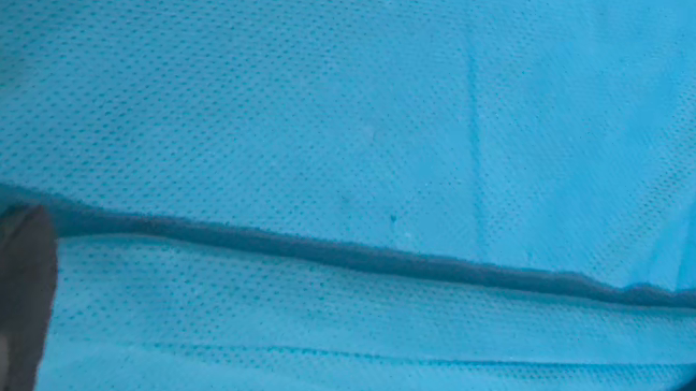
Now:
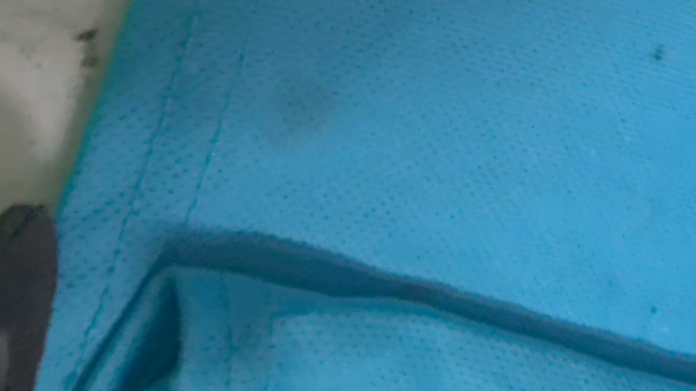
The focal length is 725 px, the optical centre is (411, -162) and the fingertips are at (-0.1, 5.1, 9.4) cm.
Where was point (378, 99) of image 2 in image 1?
[78, 56]
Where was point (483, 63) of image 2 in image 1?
[180, 16]
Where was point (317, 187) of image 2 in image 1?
[31, 142]
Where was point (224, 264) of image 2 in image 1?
out of view
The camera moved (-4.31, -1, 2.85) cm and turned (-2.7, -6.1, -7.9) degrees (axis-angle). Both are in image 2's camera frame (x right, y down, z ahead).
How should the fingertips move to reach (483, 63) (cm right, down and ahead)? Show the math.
In image 1: (180, 16)
Lens distortion: small
Corrected for the turn = (180, 16) rotated by (2.7, 6.1, 7.9) degrees = (245, -51)
Disparity in x = 245 - 483 = -238 px
Pixels from centre = 245 - 411 = -166 px
Depth = (focal length · move right - pixels from centre · move ahead) / disparity = (725 · (-4.31) - (-166) · 2.85) / (-238) = (-3124.75 - (-473.1)) / (-238) = -2651.65 / (-238) = 11.1 cm
Right of the camera ≈ 1.1 cm
Down from the camera ≈ 3.2 cm
Offset = (right, down, depth) - fingertips = (1.1, 3.2, 11.1) - (-0.1, 5.1, 9.4) = (1.2, -1.9, 1.7) cm
Between the fingers? no
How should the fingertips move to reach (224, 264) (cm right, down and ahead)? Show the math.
In image 1: out of view, so can't triangulate
Estimated depth ≈ 11.1 cm
Right of the camera ≈ -2.9 cm
Down from the camera ≈ 6.1 cm
Offset = (right, down, depth) - fingertips = (-2.9, 6.1, 11.1) - (-0.1, 5.1, 9.4) = (-2.8, 1.0, 1.7) cm
Between the fingers? maybe
